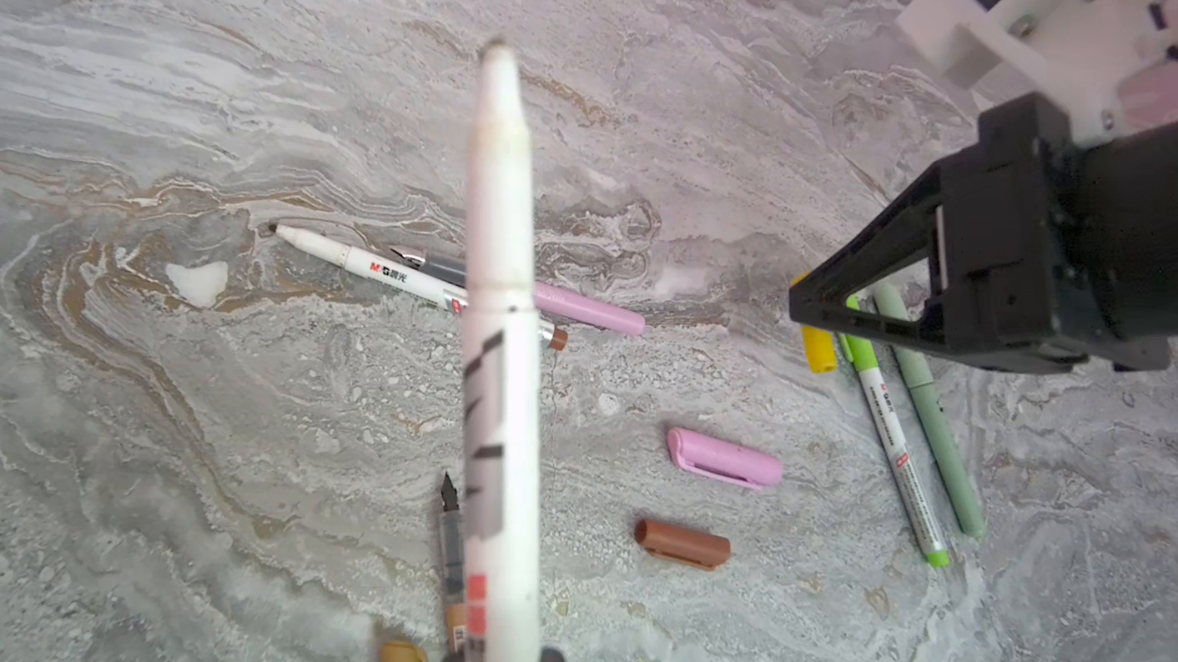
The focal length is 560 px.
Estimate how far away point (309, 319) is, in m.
0.227
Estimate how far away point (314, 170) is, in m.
0.246
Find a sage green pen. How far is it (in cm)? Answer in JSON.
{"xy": [943, 466], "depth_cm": 31.6}
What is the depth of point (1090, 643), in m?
0.320
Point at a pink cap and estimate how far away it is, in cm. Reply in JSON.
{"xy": [699, 453], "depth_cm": 25.8}
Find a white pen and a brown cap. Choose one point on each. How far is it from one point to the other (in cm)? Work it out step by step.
White pen: at (499, 320), depth ≈ 7.0 cm
Brown cap: at (672, 543), depth ≈ 24.1 cm
Difference in the image plane ≈ 10.6 cm
Depth difference = 24.1 − 7.0 = 17.1 cm
Straight-line distance = √(difference in the image plane² + depth difference²) = √(10.6² + 17.1²) = 20.1 cm
